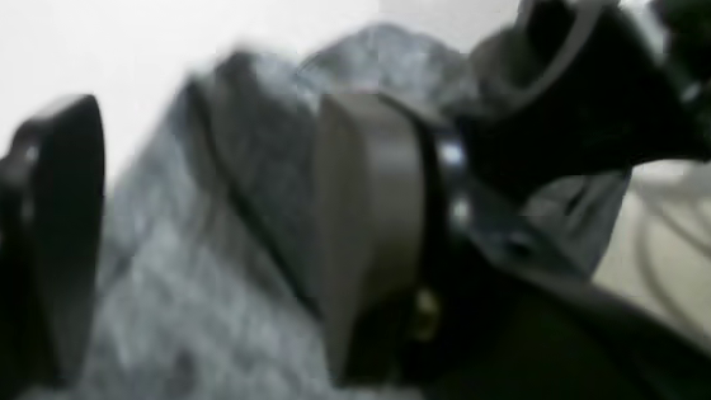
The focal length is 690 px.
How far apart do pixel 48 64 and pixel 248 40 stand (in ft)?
0.276

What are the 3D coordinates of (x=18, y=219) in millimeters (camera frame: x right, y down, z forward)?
(-43, 2, 81)

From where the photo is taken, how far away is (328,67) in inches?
11.64

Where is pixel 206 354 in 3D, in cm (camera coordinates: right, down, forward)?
(-5.7, 5.9, 25.6)

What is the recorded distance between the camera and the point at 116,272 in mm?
253

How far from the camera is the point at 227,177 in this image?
274 millimetres

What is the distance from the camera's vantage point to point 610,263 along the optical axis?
0.332m

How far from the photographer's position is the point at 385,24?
1.028 feet

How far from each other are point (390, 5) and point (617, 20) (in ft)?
0.369

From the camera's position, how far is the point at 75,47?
10.52 inches

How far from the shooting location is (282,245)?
274mm

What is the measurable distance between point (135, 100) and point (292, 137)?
0.067 m

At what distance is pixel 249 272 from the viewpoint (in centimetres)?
26.9

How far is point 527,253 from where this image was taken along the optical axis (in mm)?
85

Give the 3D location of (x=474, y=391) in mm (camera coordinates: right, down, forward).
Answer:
(14, 23, 87)
